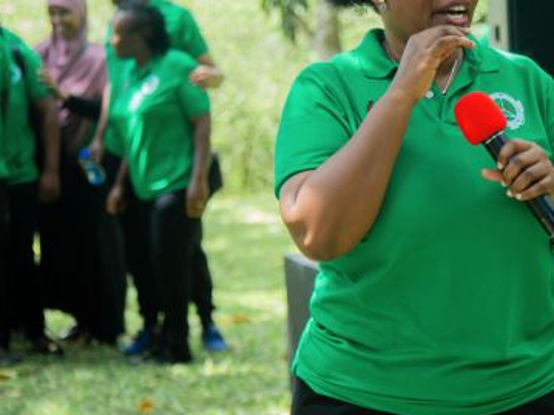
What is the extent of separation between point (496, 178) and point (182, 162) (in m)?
5.62

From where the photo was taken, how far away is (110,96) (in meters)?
8.45

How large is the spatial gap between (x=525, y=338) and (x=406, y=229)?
0.33m

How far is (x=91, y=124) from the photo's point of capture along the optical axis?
29.8 feet

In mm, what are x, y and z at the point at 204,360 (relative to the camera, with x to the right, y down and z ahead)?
(-415, 879, 8643)

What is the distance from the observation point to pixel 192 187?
26.5ft

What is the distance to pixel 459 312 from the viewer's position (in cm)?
269

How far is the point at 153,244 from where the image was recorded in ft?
27.0

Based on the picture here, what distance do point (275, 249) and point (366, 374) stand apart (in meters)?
11.1

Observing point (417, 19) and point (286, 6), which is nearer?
point (417, 19)

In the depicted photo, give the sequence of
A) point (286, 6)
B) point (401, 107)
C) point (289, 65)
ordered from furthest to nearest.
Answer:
point (289, 65), point (286, 6), point (401, 107)

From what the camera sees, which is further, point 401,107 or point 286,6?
point 286,6

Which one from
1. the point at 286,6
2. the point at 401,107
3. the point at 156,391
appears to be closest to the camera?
the point at 401,107

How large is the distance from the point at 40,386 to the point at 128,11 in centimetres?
208

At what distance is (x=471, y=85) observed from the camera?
2837mm

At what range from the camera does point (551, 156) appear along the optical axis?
114 inches

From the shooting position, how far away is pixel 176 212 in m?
8.15

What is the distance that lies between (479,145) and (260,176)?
1525 centimetres

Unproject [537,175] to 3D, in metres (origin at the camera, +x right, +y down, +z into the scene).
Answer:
(0.46, -0.06, 2.58)

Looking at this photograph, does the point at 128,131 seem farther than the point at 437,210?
Yes

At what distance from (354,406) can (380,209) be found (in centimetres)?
38

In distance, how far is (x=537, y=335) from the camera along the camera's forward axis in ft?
9.17

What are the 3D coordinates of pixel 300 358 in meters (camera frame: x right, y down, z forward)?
(0.05, 0.30, 2.95)
